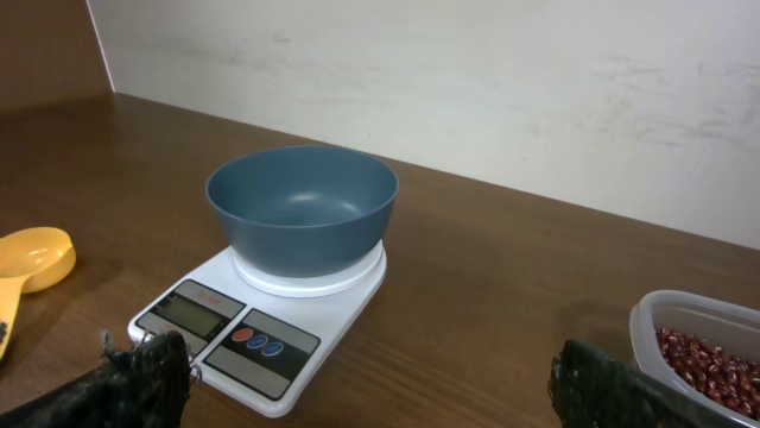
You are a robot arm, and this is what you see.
- In the camera image, if the gripper moves a little to the left, is it moving away from or toward the yellow scoop at x=38, y=256?
= toward
- Does the left side of the frame lie nearer to the scale at x=263, y=322 than the right side does?
= yes
